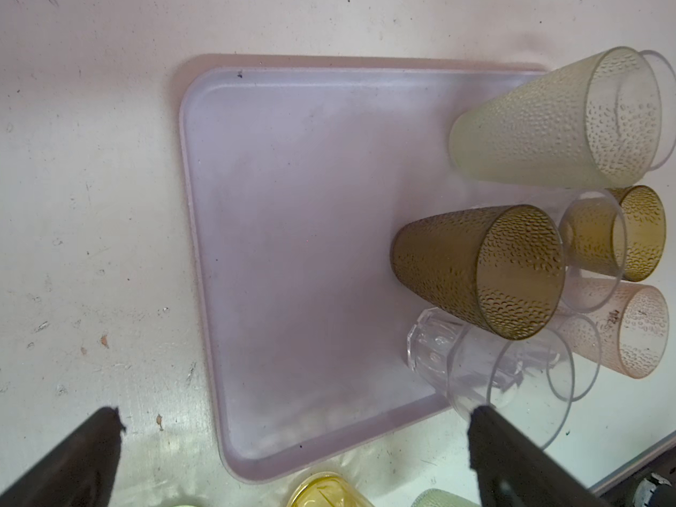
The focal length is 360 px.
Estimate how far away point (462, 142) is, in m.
0.303
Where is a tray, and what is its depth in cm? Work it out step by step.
Location: (317, 163)
Edges: (354, 445), (358, 69)
Span in pixels = √((358 − 354)² + (445 − 69)²) = 376 px
True span ≈ 27.8 cm
Distance = focal length × true span ÷ span in pixels = 360 × 27.8 ÷ 376 = 26.6 cm
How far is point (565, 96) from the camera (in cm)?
22.5
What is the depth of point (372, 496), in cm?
30.3
